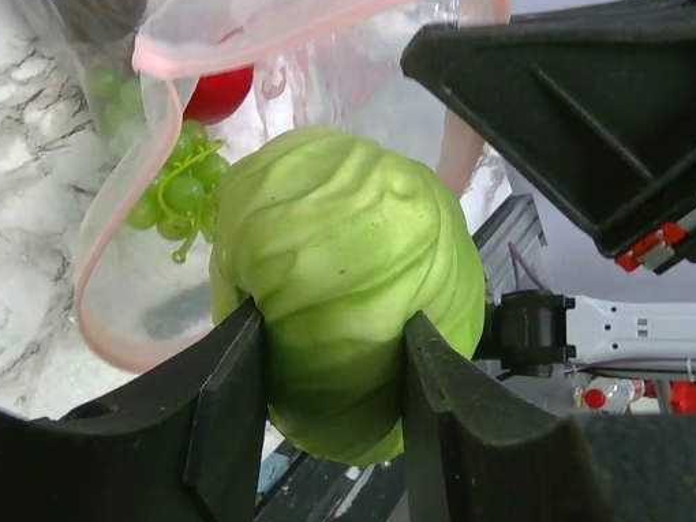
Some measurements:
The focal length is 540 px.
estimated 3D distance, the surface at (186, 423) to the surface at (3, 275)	28 cm.
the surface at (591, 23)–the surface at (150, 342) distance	32 cm.
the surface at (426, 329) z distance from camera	12 cm.
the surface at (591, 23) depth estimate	14 cm.
